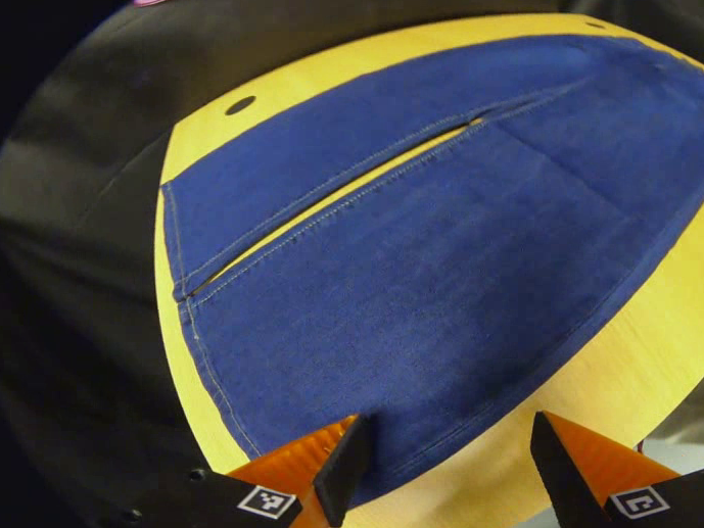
- front-most of point <252, 287>, point <556, 478>: point <556, 478>
- range to point <468, 465>: 121 millimetres
- camera-to-point <309, 224> distance: 222 millimetres
- deeper object, point <220, 389> vs point <524, 500>: point <220, 389>
- depth reading for point <673, 476>: 39 millimetres
